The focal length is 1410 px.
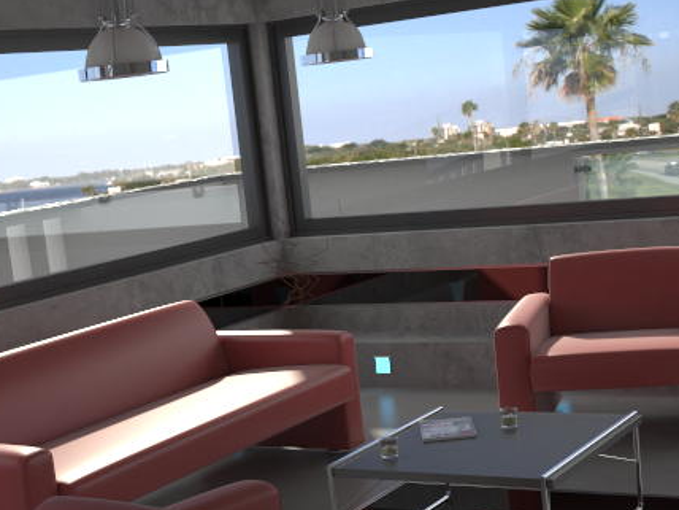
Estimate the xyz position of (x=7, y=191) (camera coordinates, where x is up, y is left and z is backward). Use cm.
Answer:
(35, 186, -784)

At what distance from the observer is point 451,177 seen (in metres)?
9.40

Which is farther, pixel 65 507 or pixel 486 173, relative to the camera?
pixel 486 173

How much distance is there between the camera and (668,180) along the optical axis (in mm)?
8669

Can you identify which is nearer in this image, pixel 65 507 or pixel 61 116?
pixel 65 507

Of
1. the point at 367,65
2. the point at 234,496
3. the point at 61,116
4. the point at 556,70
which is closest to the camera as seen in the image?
the point at 234,496

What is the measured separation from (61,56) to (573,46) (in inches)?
123

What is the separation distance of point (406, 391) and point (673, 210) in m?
1.99

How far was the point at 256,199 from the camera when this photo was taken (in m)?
9.86

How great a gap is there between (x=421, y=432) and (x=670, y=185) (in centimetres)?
328

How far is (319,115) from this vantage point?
388 inches

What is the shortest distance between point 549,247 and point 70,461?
4.04 metres

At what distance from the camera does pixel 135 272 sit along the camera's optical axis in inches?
341

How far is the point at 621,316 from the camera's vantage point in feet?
25.3

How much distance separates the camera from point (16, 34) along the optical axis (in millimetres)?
7862

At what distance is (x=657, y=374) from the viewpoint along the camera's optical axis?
272 inches

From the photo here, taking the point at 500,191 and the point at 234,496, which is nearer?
the point at 234,496

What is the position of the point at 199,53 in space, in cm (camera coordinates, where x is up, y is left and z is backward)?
(133, 94, -944)

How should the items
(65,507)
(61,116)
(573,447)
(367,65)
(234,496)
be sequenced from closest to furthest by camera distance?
(65,507), (234,496), (573,447), (61,116), (367,65)

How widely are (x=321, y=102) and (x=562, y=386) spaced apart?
3495mm

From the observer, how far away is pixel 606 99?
880cm

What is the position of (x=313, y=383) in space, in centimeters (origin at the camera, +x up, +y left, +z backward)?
(-65, 13, -706)

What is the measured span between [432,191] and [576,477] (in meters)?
3.23
